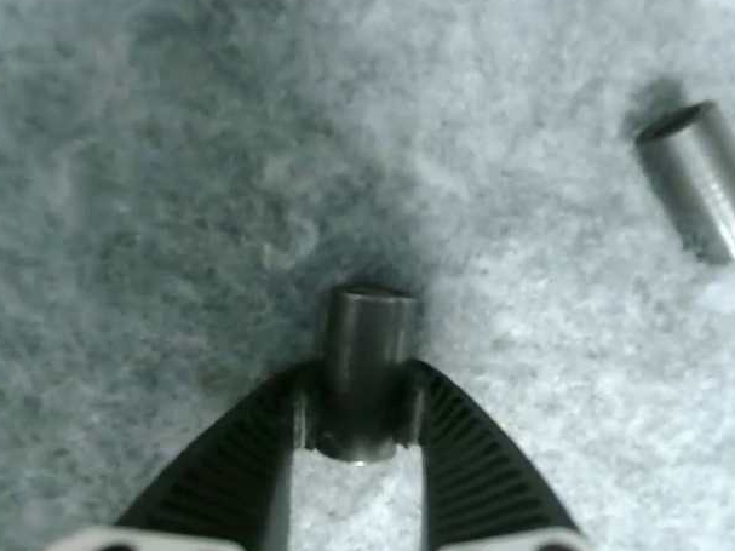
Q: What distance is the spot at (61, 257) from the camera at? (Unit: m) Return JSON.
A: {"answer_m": 0.108}
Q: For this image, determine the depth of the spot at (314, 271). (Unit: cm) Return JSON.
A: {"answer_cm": 11.6}
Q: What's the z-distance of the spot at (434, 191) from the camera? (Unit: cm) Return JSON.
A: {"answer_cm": 11.7}
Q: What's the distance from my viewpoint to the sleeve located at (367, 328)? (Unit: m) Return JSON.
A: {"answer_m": 0.104}
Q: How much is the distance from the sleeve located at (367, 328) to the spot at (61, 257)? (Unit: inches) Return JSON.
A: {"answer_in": 2.4}
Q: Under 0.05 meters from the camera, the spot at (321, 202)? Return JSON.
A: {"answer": false}
